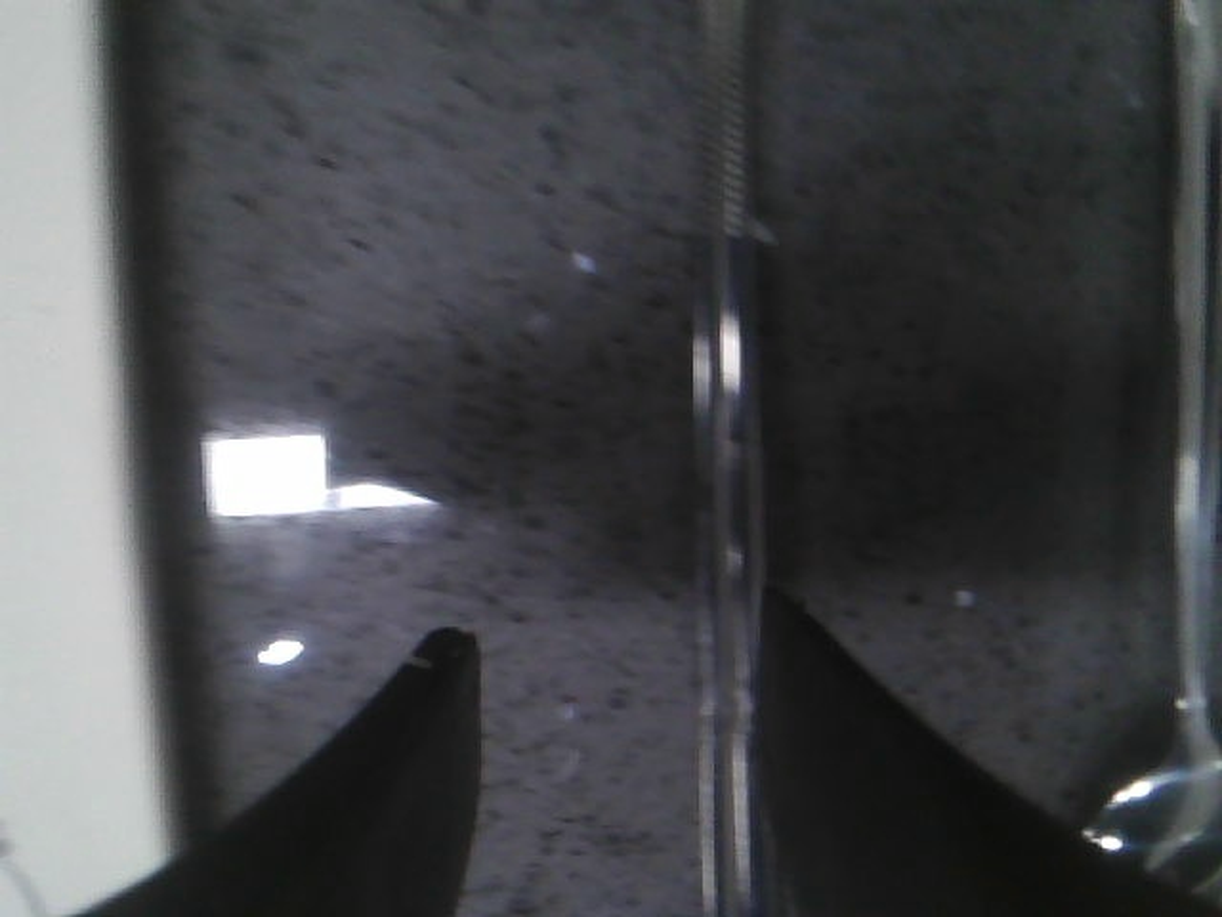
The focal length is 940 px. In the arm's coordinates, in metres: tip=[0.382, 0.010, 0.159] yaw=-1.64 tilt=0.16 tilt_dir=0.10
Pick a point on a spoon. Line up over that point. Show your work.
Spoon: pixel (1159, 820)
Spot straight below the gripper: (633, 563)
Error right in the image ≈ 0.098 m
Error up in the image ≈ -0.054 m
Image right, in the arm's axes = (cos(yaw), sin(yaw)) = (cos(-1.64), sin(-1.64)) = (-0.069, -0.998)
Image up, in the arm's axes = (-sin(yaw), cos(yaw)) = (0.998, -0.069)
Move = error right × image right + error up × image up = 0.098 × (-0.069, -0.998) + (-0.054) × (0.998, -0.069) = (-0.061, -0.094) m
New position = tip + move = (0.382, 0.010) + (-0.061, -0.094) = (0.321, -0.084) m
Length of the move = √((-0.061)² + (-0.094)²) = 0.112 m
Already lined up (within 0.02 m)? 0.112 ≥ 0.02, so no
